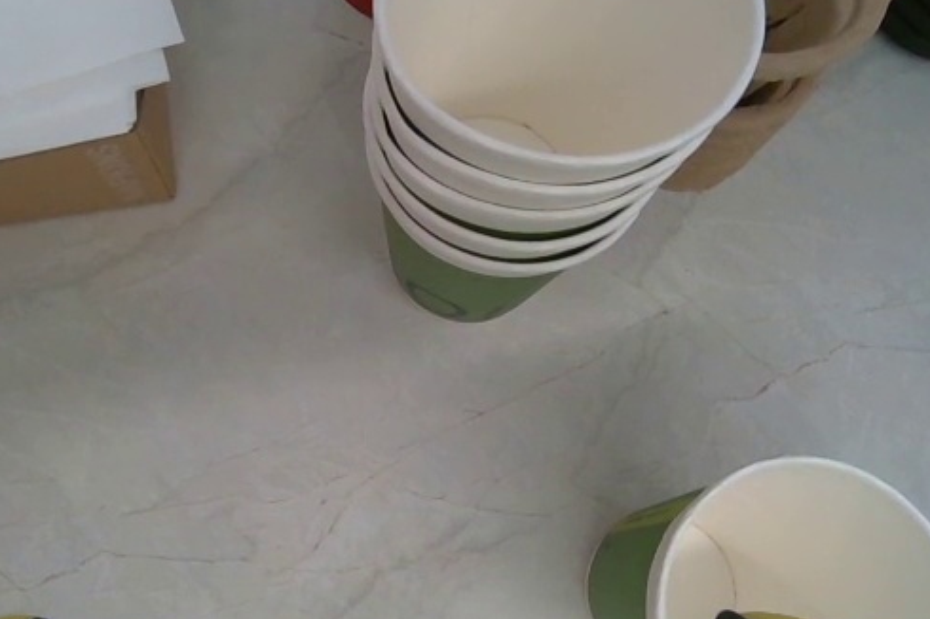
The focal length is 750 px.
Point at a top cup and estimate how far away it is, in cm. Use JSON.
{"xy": [560, 48], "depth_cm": 22.0}
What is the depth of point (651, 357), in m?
0.328
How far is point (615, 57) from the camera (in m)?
0.207
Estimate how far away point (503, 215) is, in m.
0.188
